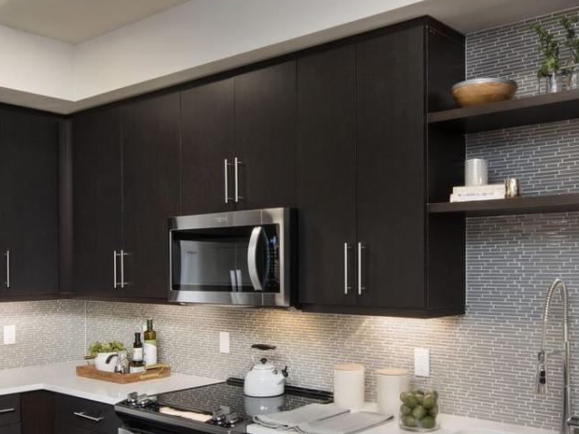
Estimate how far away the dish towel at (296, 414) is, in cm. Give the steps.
Endpoints: (262, 425), (343, 407)
Real size ≈ 31.4 cm
Apparent size = √((343 − 262)² + (425 − 407)²) = 83 px
Focal length ≈ 710 px
Depth = focal length × real size / apparent size = 710 × 31.4 / 83 = 268.6 cm
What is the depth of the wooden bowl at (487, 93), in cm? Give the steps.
Endpoints: (452, 95), (517, 85)
Real size ≈ 22.6 cm
Apparent size = √((517 − 452)² + (95 − 85)²) = 66 px
Depth = focal length × real size / apparent size = 710 × 22.6 / 66 = 243.1 cm
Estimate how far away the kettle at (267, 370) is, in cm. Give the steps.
Endpoints: (264, 343), (264, 398)
Real size ≈ 23.9 cm
Apparent size = 398 − 343 = 55 px
Depth = focal length × real size / apparent size = 710 × 23.9 / 55 = 308.5 cm
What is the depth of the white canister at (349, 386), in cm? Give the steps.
Endpoints: (349, 363), (349, 410)
Real size ≈ 19.1 cm
Apparent size = 410 − 363 = 47 px
Depth = focal length × real size / apparent size = 710 × 19.1 / 47 = 288.5 cm
